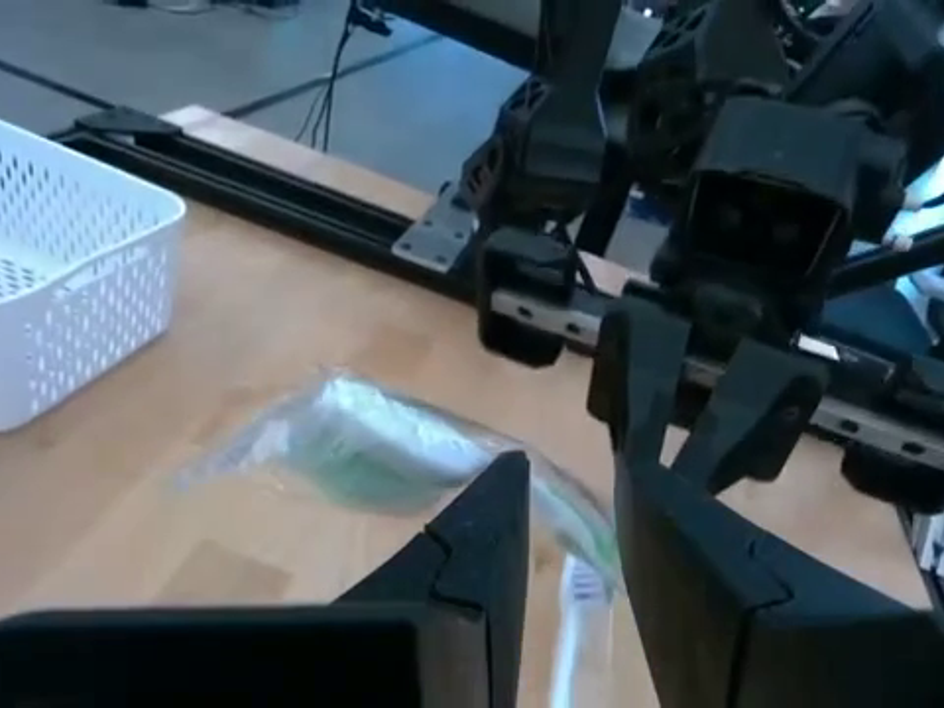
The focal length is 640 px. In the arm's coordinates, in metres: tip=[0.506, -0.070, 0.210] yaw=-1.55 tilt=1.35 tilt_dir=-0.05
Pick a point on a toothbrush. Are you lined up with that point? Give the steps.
Toothbrush: pixel (585, 646)
Going straight down, the gripper lands: below the picture
Gap right in the picture ≈ 0.092 m
Gap up in the picture ≈ 0.107 m
Picture right, in the arm's axes = (cos(yaw), sin(yaw)) = (cos(-1.55), sin(-1.55)) = (0.021, -1.000)
Picture up, in the arm's axes = (-sin(yaw), cos(yaw)) = (1.000, 0.021)
Move = gap right × picture right + gap up × picture up = 0.092 × (0.021, -1.000) + 0.107 × (1.000, 0.021) = (0.109, -0.090) m
New position = tip + move = (0.506, -0.070) + (0.109, -0.090) = (0.615, -0.160) m
Length of the move = √(0.109² + (-0.090)²) = 0.141 m
Lined up (within 0.02 m)? 0.141 ≥ 0.02, so no
